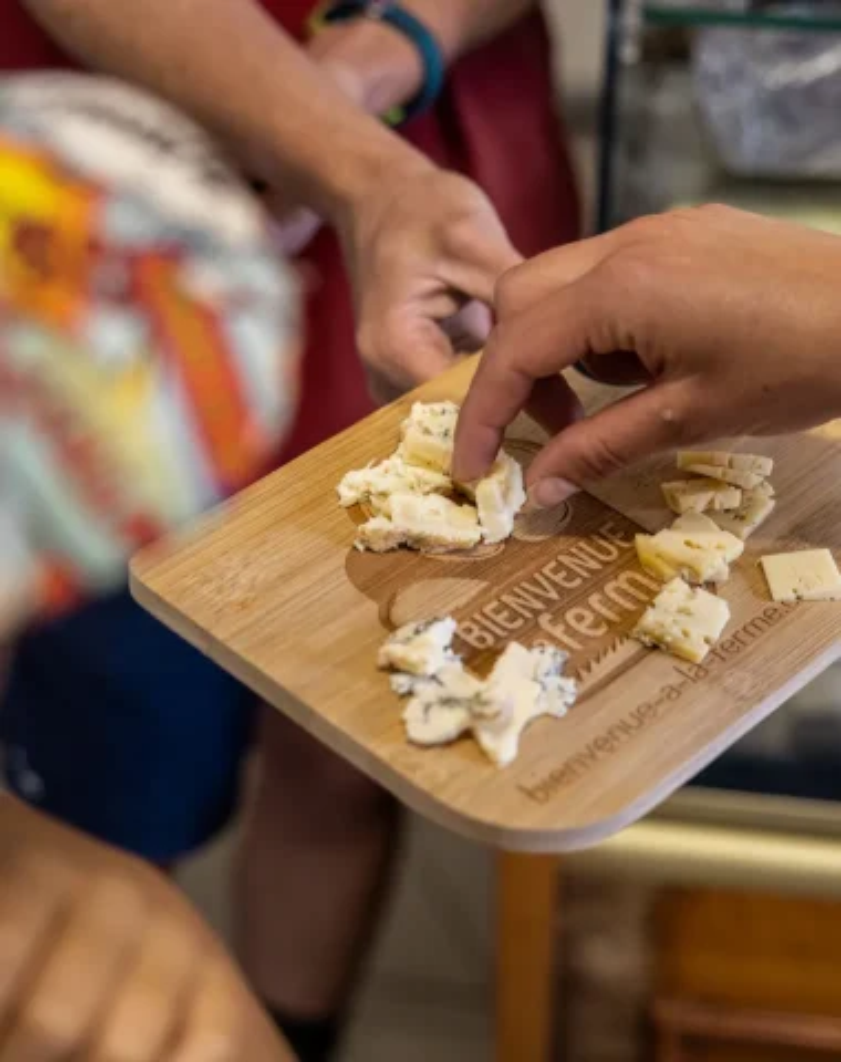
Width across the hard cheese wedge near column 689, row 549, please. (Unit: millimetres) 19 mm
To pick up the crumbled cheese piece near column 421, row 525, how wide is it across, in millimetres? 16 mm
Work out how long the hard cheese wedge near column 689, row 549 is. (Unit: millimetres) 30 mm
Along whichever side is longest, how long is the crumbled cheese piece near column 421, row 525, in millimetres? 35 mm
